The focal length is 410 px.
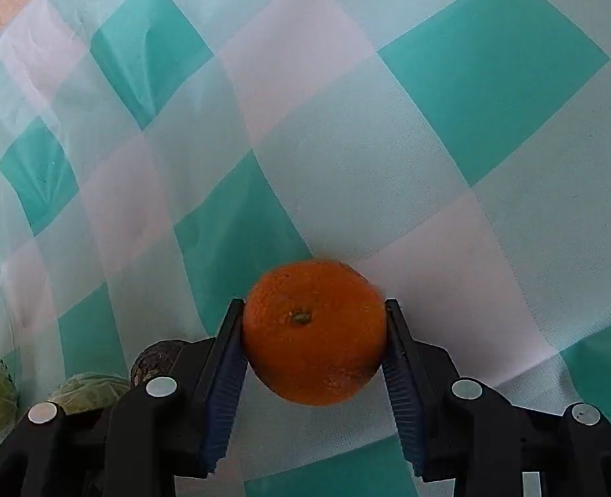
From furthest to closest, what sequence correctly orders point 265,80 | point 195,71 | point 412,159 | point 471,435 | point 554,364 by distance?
point 195,71 > point 265,80 > point 412,159 > point 554,364 > point 471,435

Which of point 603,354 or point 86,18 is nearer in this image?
point 603,354

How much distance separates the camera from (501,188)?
99mm

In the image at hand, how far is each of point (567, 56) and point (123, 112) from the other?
0.194 meters

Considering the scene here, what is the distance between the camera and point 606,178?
75 mm

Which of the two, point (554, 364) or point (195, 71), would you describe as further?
point (195, 71)

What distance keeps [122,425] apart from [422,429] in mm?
58

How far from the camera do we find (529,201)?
0.092 meters

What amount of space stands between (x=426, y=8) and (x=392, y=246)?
7.9 centimetres

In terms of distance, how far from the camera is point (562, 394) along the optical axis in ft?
0.284

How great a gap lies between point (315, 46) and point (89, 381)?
0.176 metres

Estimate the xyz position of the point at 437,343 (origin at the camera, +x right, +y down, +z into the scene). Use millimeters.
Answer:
(38, 28, 112)

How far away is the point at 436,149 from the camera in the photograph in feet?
0.374

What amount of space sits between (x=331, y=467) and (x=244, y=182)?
0.103 metres

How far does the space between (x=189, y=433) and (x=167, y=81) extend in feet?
0.519

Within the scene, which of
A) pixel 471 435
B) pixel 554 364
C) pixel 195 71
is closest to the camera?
pixel 471 435

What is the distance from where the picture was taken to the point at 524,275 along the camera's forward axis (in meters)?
0.093

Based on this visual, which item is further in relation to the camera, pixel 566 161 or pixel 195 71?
pixel 195 71

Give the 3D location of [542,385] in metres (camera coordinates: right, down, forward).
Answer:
(0.062, 0.038, 0.090)

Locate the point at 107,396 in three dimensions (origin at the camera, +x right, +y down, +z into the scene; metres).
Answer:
(-0.092, 0.070, 0.164)

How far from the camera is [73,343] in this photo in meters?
0.197

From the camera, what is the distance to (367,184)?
0.125 m

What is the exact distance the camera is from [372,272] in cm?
12.6
